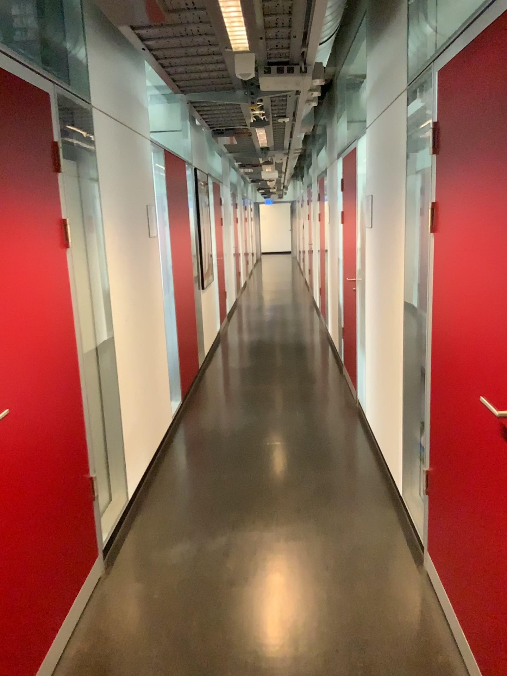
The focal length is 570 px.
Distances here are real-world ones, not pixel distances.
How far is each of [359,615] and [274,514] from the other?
87cm

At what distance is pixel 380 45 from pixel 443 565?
2493mm

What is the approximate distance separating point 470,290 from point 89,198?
180 cm

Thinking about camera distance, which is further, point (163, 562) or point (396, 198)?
point (396, 198)

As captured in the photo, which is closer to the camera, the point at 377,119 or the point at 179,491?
the point at 377,119

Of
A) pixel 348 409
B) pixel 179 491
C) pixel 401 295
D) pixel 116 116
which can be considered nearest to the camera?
pixel 401 295

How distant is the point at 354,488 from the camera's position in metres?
3.35

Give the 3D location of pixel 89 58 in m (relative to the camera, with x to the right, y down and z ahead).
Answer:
(-0.78, -1.30, 2.71)

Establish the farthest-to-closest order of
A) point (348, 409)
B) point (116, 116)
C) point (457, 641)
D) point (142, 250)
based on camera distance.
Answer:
point (348, 409) > point (142, 250) > point (116, 116) > point (457, 641)

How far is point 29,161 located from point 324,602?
2085 millimetres

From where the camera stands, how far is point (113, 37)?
3066 millimetres

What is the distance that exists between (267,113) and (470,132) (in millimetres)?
2870

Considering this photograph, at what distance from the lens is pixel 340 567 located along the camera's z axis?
8.52 ft

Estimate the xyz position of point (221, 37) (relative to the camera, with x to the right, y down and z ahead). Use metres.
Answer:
(-0.12, -1.13, 2.18)

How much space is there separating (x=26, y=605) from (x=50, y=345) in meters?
0.89

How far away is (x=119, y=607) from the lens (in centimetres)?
239

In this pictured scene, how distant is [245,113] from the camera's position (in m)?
4.31

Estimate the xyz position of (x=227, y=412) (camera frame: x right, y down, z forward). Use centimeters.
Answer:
(-22, 70, 485)

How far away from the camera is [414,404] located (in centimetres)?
263

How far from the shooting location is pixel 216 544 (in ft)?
9.25

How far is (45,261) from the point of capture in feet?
6.85

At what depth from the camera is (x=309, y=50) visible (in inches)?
103

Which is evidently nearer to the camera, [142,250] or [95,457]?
[95,457]
